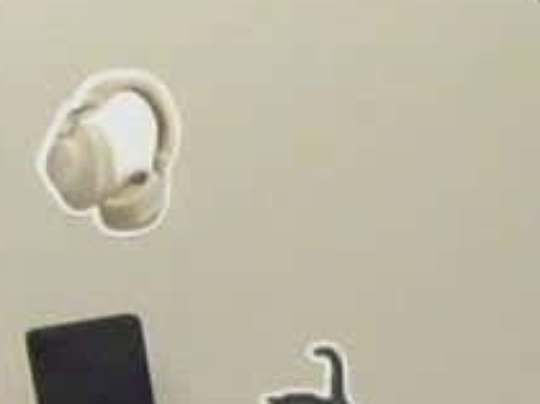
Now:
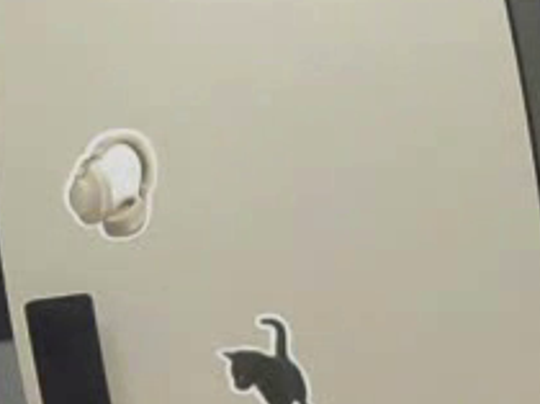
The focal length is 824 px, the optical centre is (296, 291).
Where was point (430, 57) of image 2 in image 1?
[460, 44]
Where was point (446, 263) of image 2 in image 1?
[474, 272]
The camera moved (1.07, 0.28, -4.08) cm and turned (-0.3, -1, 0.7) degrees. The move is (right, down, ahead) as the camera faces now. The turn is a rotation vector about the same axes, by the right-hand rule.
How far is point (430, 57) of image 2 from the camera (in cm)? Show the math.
In image 1: (460, 44)
Lens distortion: too large to triangulate
Depth ≈ 36.7 cm
